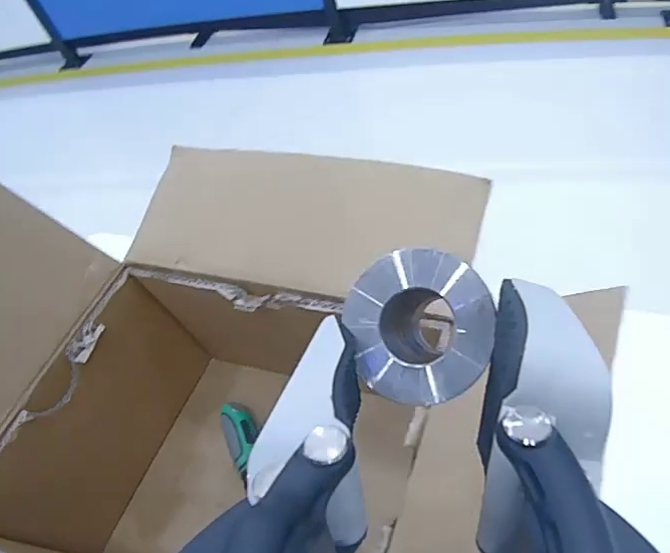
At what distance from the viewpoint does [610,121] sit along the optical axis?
152.2 centimetres

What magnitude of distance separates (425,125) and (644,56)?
3.040 ft

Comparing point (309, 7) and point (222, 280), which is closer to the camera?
point (222, 280)

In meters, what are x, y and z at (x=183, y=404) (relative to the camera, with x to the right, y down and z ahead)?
(-0.159, 0.139, 0.542)

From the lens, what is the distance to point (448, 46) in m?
2.05

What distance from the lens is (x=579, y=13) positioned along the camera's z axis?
197.3 centimetres

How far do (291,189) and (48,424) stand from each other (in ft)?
0.87

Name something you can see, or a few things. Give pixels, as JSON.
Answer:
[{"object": "silver roll", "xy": [418, 369]}]

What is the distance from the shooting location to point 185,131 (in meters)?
2.10

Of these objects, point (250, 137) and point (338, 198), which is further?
point (250, 137)

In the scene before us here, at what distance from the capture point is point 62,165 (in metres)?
2.15

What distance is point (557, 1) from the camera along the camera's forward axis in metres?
1.94

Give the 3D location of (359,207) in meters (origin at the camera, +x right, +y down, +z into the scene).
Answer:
(0.016, -0.051, 0.395)

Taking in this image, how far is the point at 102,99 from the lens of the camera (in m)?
2.44

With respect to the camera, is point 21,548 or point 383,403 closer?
point 21,548

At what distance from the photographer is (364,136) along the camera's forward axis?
5.899ft

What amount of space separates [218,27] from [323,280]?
2.54m

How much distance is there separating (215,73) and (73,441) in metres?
2.19
